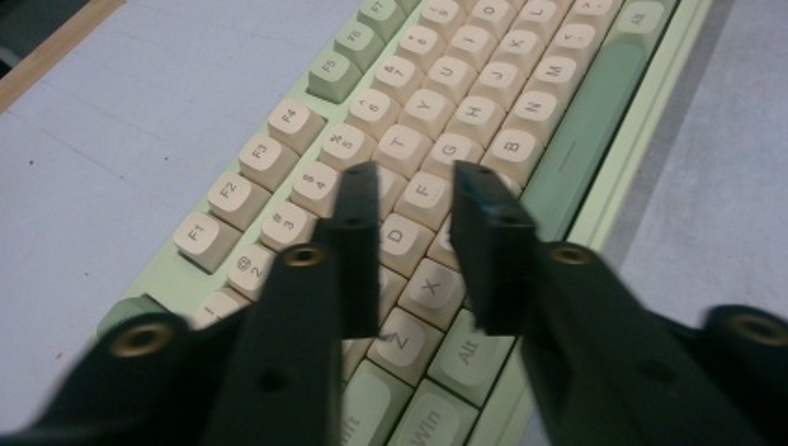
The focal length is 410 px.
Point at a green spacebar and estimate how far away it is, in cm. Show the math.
Pixel: (551, 199)
Endpoints: (559, 127), (604, 149)
Span in the image = sqrt((604 - 559)^2 + (149 - 127)^2) = 50 px
Actual span: about 1.7 cm
Depth = focal length * actual span / span in the image = 410 * 1.7 / 50 = 13.9 cm
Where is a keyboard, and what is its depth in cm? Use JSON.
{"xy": [517, 86], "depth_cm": 15.4}
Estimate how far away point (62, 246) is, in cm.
21.3
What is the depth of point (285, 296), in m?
0.068
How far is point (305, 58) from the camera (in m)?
0.237
